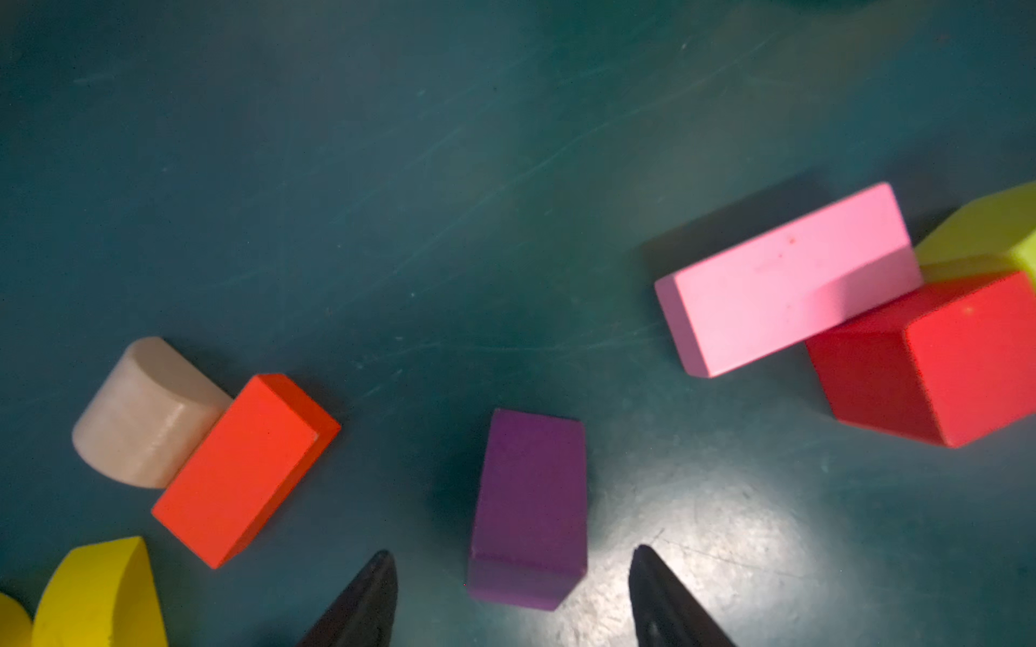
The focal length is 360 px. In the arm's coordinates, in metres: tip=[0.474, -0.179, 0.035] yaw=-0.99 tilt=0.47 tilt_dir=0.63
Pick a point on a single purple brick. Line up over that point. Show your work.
Single purple brick: at (530, 504)
Where the gripper would land: (510, 557)
Offset right in the image ≈ 0.005 m
Offset up in the image ≈ 0.013 m
Image right, in the arm's axes = (cos(yaw), sin(yaw)) = (cos(-0.99), sin(-0.99)) = (0.549, -0.836)
Image up, in the arm's axes = (-sin(yaw), cos(yaw)) = (0.836, 0.549)
Move = offset right · image right + offset up · image up = 0.005 · (0.549, -0.836) + 0.013 · (0.836, 0.549) = (0.014, 0.003) m
Goal = tip + move = (0.474, -0.179) + (0.014, 0.003) = (0.488, -0.176) m
Distance to move = √(0.014² + 0.003²) = 0.014 m
Already lined up (within 0.02 m)? 0.014 < 0.02, so yes
